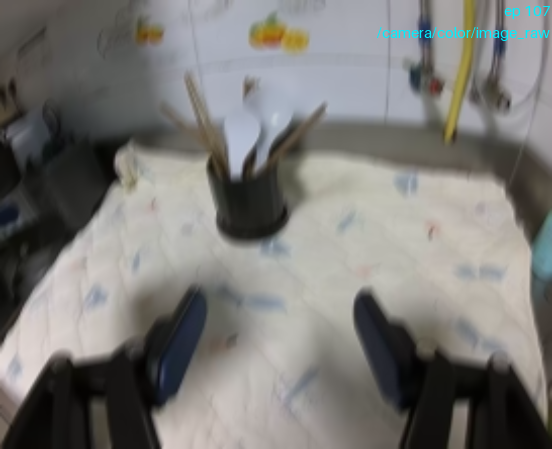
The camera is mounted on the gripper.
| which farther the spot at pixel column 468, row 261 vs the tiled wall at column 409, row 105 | the tiled wall at column 409, row 105 |
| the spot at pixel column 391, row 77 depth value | 39.1 centimeters |
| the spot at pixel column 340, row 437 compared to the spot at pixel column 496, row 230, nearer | the spot at pixel column 340, row 437 |
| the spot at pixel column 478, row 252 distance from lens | 33.1 centimeters |
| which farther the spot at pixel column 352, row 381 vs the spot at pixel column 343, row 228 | the spot at pixel column 343, row 228 |
